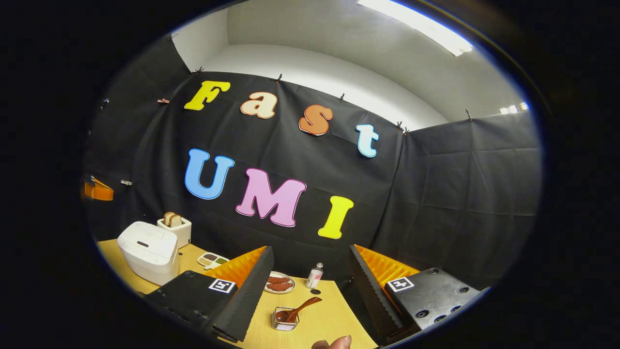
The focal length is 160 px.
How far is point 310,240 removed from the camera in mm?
856

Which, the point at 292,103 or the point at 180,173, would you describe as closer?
the point at 180,173

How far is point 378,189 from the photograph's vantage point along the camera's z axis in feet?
3.280

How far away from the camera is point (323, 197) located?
0.909 m

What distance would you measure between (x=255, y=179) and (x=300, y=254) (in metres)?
0.576

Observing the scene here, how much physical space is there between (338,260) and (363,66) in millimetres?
2301

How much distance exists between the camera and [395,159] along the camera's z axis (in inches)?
42.76

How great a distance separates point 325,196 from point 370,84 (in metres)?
1.396

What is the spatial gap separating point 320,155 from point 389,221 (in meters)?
0.687

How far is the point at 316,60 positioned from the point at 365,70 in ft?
1.964

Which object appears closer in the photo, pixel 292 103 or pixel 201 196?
pixel 201 196

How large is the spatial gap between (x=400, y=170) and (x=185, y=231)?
150.7 centimetres

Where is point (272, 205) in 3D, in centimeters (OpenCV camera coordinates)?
(-21.8, 18.0, 84.7)

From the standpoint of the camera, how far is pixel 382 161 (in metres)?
1.048

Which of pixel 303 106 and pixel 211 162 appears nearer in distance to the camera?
pixel 211 162

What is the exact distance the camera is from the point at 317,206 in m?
0.893

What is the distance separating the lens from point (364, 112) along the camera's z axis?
43.74 inches

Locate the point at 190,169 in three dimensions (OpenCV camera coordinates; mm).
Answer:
(-770, -56, 765)

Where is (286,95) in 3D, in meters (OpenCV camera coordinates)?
(-0.180, -0.682, 0.984)

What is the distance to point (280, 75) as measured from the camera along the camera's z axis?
100.3 centimetres

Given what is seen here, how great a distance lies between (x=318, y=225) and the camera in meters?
0.878
